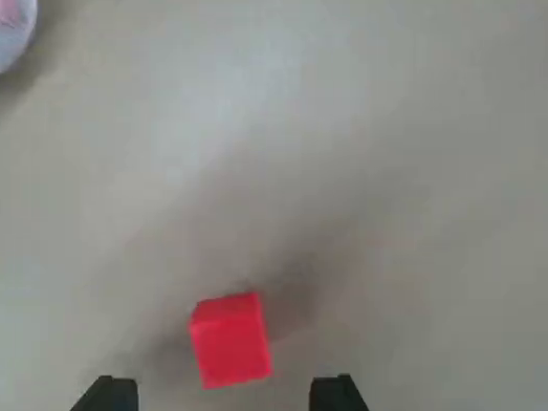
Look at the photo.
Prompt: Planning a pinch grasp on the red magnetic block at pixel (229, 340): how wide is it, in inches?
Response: 1.5 inches

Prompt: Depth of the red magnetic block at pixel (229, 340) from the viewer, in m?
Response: 0.194 metres

